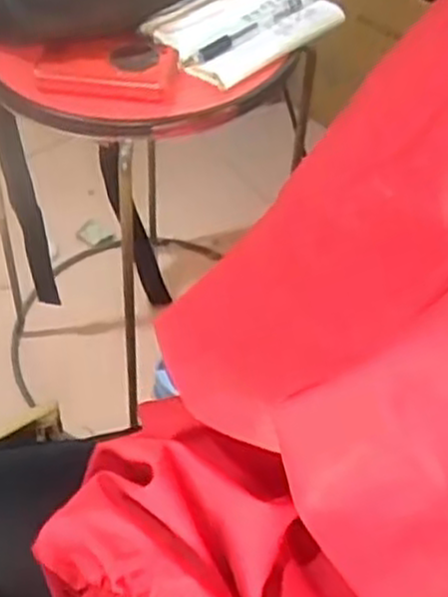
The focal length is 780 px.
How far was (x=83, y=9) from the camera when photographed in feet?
2.264

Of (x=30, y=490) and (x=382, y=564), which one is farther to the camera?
(x=30, y=490)

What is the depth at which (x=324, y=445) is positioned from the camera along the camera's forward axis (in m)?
0.294

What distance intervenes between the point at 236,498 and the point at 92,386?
743 mm

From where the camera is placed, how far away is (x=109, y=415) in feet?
3.639

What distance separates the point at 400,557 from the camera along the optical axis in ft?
1.014

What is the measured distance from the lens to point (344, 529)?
1.072ft

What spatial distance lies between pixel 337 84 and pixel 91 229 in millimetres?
417

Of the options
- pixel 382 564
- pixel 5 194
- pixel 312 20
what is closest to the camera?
pixel 382 564

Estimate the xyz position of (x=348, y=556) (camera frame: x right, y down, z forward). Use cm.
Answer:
(4.9, 10.3, 32.5)

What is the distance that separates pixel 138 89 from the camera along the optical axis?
593mm

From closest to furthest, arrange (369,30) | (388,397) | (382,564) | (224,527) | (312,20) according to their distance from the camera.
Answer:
1. (388,397)
2. (382,564)
3. (224,527)
4. (312,20)
5. (369,30)

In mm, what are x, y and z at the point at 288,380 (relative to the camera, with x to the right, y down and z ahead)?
(24, 31, 297)

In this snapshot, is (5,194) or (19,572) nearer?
(19,572)

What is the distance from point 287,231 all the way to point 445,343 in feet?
0.507

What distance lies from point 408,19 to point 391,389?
999 millimetres

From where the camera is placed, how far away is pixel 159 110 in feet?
1.956

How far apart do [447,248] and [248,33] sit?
42.1 cm

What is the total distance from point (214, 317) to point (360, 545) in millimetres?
140

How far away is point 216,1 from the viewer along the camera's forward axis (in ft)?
2.220

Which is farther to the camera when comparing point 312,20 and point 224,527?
point 312,20

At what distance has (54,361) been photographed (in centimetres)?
106.0

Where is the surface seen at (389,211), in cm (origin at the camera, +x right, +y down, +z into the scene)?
(6.7, -3.6, 32.5)
